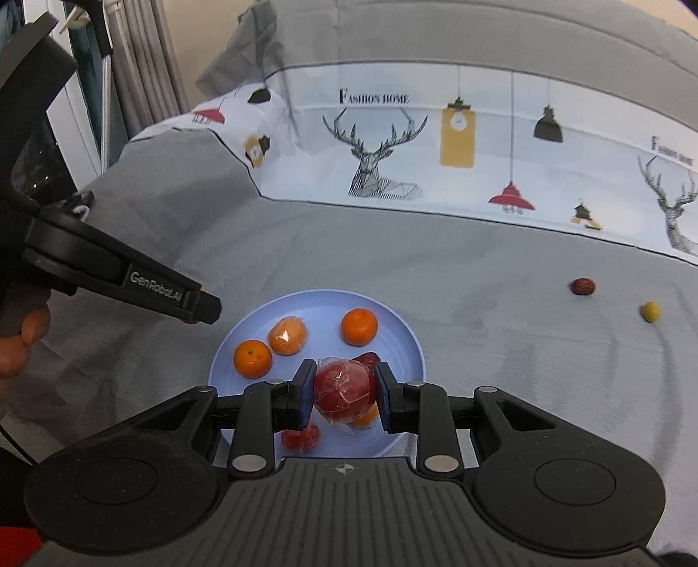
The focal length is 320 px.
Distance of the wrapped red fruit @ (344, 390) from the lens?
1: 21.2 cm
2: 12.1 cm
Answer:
2
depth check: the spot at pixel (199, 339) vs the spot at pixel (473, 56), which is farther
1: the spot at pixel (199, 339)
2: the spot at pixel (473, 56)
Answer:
2
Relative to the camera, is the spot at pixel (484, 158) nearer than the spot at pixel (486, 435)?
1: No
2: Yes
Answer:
1
